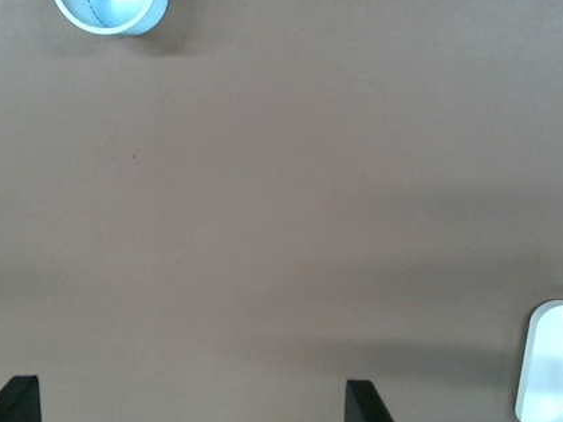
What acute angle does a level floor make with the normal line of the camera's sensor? 75°
